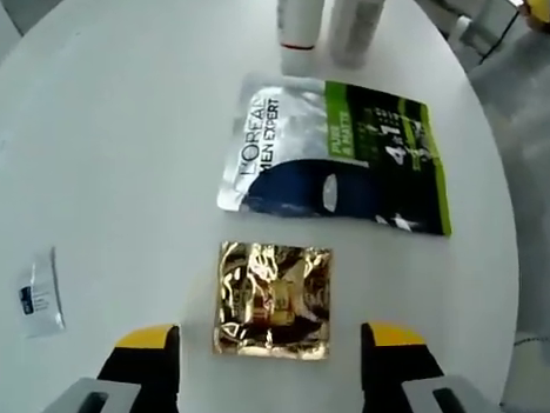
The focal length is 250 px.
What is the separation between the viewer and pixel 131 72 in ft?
0.619

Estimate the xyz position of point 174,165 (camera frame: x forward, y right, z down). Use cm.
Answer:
(15.4, -6.6, -2.8)

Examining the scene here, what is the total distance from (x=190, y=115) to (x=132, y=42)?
170 millimetres

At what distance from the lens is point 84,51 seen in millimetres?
215

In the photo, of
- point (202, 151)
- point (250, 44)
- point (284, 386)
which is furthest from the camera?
point (250, 44)

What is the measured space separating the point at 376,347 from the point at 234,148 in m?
0.138

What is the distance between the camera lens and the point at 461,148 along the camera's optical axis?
17.2cm

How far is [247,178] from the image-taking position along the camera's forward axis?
149 mm

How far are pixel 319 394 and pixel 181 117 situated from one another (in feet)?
0.673

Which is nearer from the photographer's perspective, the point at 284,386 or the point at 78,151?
the point at 284,386

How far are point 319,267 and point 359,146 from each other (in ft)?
0.276

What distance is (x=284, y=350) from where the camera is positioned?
11.9 cm

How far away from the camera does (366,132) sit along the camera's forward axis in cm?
16.3

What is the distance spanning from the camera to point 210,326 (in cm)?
12.2

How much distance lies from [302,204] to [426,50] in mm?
278

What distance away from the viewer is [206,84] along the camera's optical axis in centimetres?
17.9

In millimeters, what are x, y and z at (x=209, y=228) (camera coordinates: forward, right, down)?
(140, -38, 13)

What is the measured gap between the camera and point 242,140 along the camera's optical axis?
0.522 ft

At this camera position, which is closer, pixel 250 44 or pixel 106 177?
pixel 106 177

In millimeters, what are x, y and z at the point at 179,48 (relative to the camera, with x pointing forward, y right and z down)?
(199, -93, -159)

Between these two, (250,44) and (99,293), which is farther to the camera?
(250,44)

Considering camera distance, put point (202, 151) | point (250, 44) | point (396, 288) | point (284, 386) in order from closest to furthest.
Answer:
point (284, 386)
point (396, 288)
point (202, 151)
point (250, 44)

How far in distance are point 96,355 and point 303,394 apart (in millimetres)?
133
